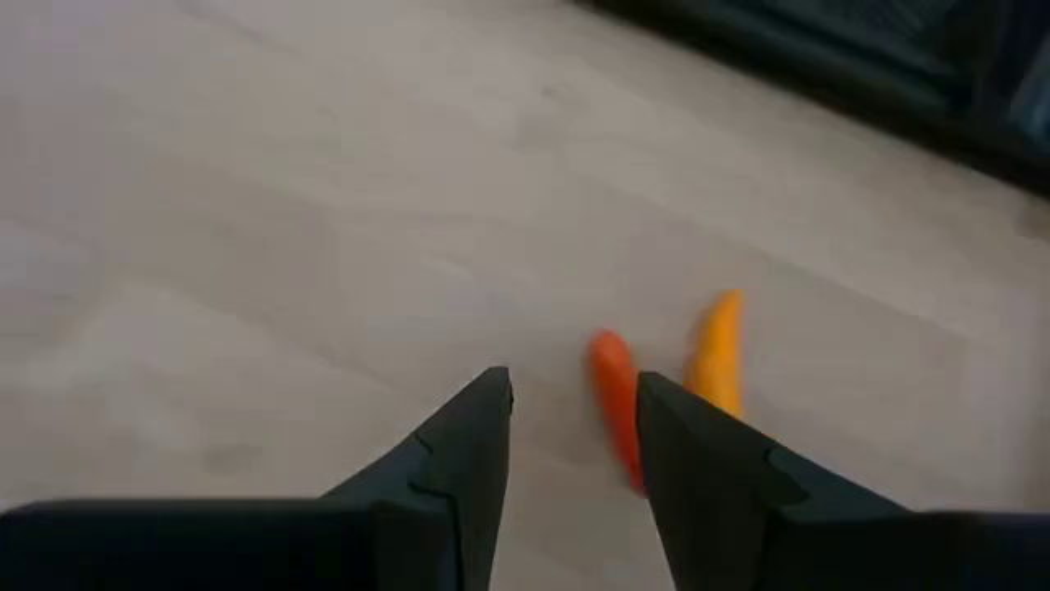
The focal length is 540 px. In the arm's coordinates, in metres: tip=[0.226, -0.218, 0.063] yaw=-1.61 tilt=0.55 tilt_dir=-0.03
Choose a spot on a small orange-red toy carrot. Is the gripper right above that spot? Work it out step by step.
Small orange-red toy carrot: pixel (614, 371)
Spot straight below the gripper: (562, 394)
Error right in the picture: about 0.017 m
Error up in the picture: about 0.007 m
Picture right, in the arm's axes = (cos(yaw), sin(yaw)) = (cos(-1.61), sin(-1.61)) = (-0.039, -0.999)
Picture up, in the arm's axes = (-sin(yaw), cos(yaw)) = (0.999, -0.039)
Move = error right * picture right + error up * picture up = 0.017 * (-0.039, -0.999) + 0.007 * (0.999, -0.039) = (0.006, -0.017) m
New position = tip + move = (0.226, -0.218) + (0.006, -0.017) = (0.232, -0.235) m
Distance to move = sqrt(0.006^2 + (-0.017)^2) = 0.018 m
Lined up (within 0.02 m)? 0.018 < 0.02, so yes
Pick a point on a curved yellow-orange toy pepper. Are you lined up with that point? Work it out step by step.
Curved yellow-orange toy pepper: pixel (712, 371)
Spot straight below the gripper: (562, 394)
Error right in the picture: about 0.048 m
Error up in the picture: about 0.007 m
Picture right, in the arm's axes = (cos(yaw), sin(yaw)) = (cos(-1.61), sin(-1.61)) = (-0.039, -0.999)
Picture up, in the arm's axes = (-sin(yaw), cos(yaw)) = (0.999, -0.039)
Move = error right * picture right + error up * picture up = 0.048 * (-0.039, -0.999) + 0.007 * (0.999, -0.039) = (0.005, -0.048) m
New position = tip + move = (0.226, -0.218) + (0.005, -0.048) = (0.231, -0.266) m
Distance to move = sqrt(0.005^2 + (-0.048)^2) = 0.048 m
Lined up (within 0.02 m)? 0.048 >= 0.02, so no
